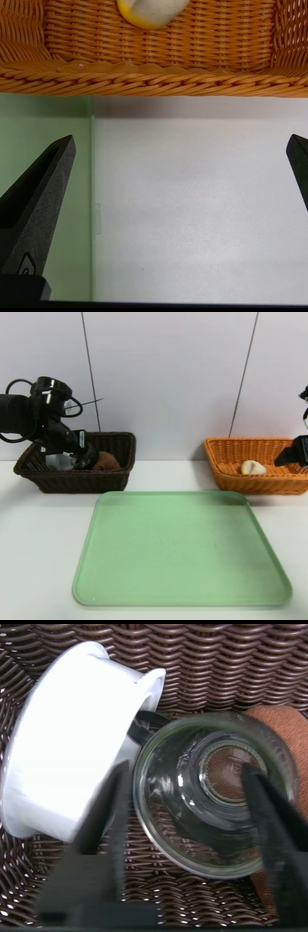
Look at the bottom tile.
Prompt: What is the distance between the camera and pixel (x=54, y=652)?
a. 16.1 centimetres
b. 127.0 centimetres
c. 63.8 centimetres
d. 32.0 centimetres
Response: a

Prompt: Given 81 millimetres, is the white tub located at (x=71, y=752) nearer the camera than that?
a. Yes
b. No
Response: b

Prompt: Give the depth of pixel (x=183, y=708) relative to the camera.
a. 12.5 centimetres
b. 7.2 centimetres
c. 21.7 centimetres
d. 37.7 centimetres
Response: c

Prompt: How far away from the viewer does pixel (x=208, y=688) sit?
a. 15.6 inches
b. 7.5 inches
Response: b

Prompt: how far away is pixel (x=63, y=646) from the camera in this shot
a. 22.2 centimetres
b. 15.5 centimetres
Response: b

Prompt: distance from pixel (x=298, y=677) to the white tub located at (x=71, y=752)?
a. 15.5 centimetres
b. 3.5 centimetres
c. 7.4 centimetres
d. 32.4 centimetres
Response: a

